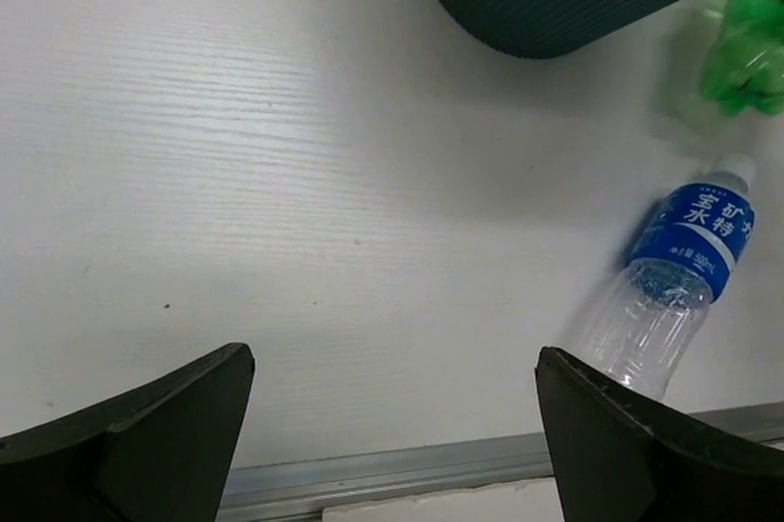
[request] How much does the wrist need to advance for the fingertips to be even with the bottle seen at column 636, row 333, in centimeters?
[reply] 13.9 cm
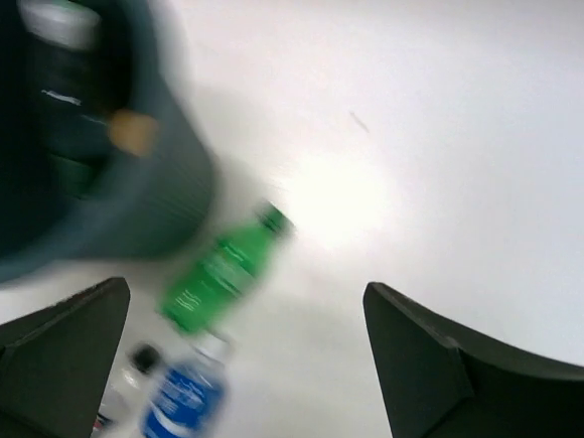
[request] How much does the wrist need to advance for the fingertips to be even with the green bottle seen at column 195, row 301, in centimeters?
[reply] 12.8 cm
